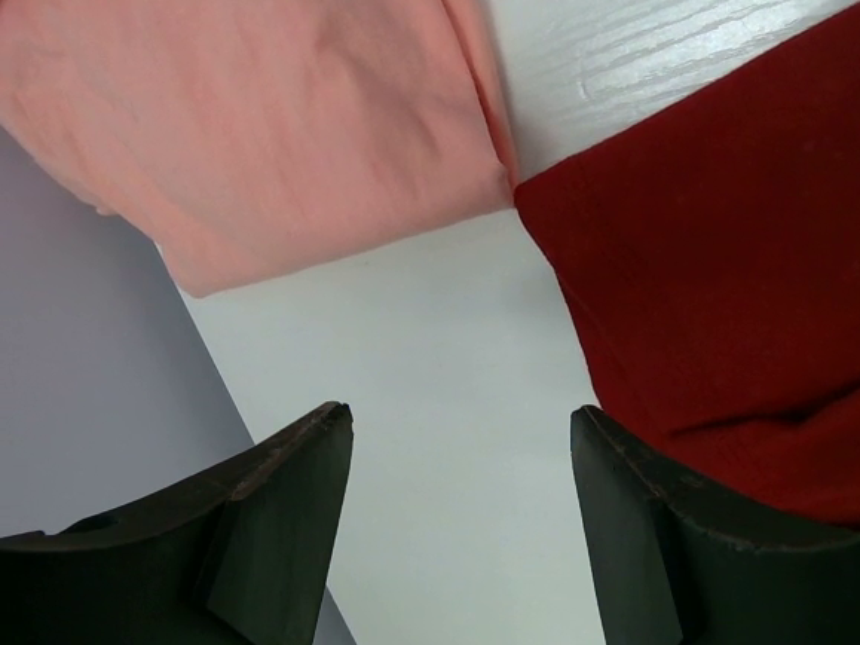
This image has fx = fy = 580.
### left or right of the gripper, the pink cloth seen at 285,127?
left

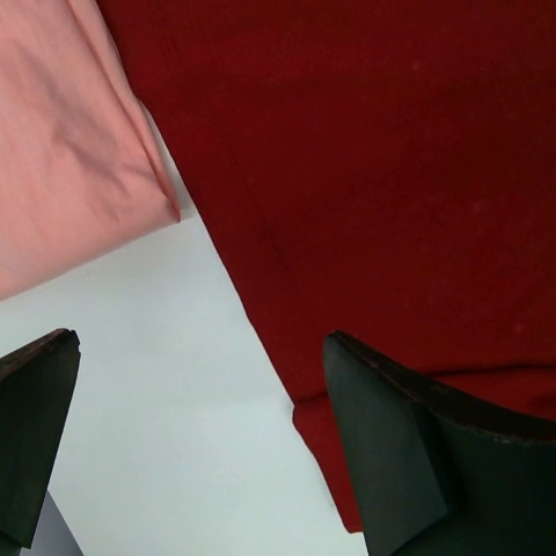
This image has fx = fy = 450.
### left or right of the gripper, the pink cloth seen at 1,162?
left

